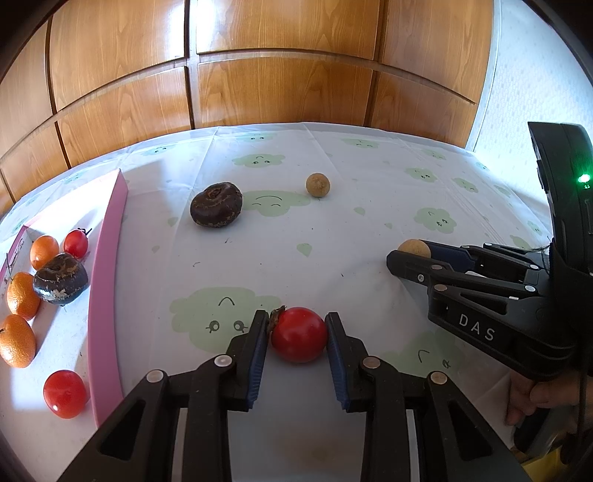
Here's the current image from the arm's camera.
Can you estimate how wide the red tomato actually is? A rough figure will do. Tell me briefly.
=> 26 mm wide.
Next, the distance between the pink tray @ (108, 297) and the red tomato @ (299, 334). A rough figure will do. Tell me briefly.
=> Roughly 121 mm in a straight line.
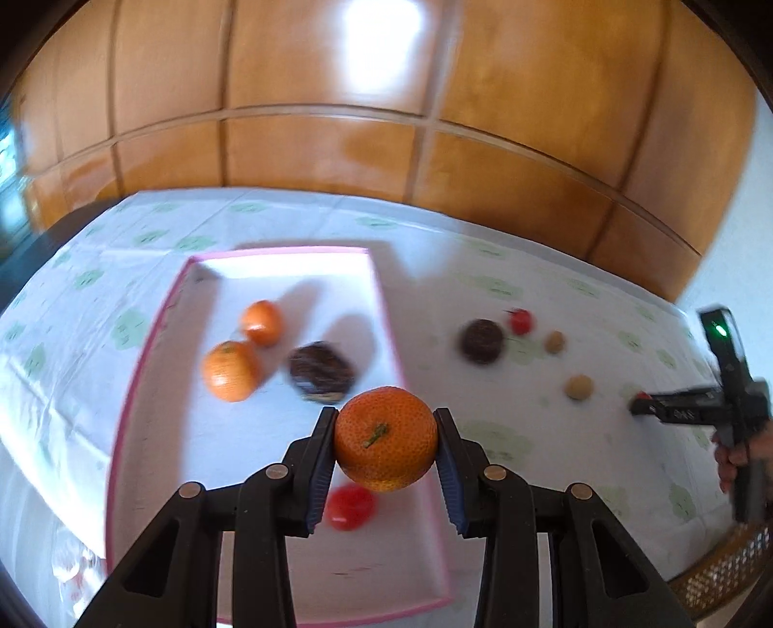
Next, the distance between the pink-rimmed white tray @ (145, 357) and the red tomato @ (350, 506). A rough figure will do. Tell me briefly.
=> Roughly 177 mm in a straight line.
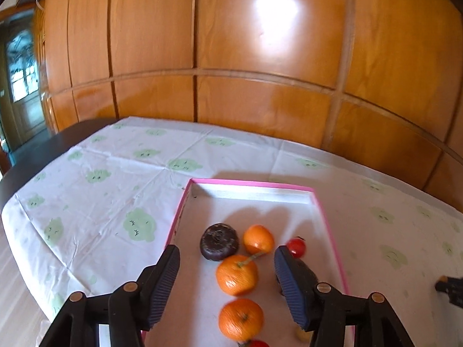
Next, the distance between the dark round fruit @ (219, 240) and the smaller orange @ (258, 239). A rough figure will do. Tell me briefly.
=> Roughly 41 mm in a straight line.
